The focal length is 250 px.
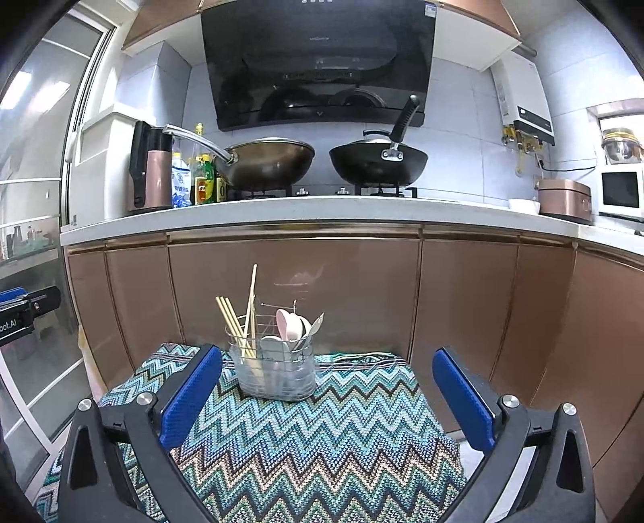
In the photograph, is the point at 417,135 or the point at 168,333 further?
the point at 417,135

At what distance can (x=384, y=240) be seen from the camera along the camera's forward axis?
48.6 cm

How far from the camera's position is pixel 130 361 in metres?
0.572

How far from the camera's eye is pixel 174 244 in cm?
48.4

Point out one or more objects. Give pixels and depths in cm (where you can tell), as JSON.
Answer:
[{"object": "clear utensil holder", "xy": [274, 372]}, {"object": "white counter", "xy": [322, 211], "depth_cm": 46.3}, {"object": "kettle", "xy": [151, 173], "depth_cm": 50.2}, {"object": "zigzag cloth", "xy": [322, 435], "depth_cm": 31.2}, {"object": "table run copper cabinet doors", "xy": [294, 290], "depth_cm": 51.2}]

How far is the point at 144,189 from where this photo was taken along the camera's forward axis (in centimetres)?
49.4

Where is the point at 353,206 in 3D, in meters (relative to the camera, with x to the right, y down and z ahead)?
(0.050, -0.130, 0.460)

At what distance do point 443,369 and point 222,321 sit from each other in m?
0.528

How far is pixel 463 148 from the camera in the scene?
942mm

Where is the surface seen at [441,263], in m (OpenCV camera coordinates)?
(0.247, -0.023, 0.502)

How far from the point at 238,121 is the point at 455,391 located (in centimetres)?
113.8

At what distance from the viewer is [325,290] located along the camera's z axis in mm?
513

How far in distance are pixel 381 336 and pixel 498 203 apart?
3.304 feet

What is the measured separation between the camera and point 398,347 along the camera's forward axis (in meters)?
0.552

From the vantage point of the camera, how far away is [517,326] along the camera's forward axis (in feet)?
1.806

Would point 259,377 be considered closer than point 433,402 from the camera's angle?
Yes

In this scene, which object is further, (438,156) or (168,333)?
(438,156)

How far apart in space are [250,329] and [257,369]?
3.23 inches
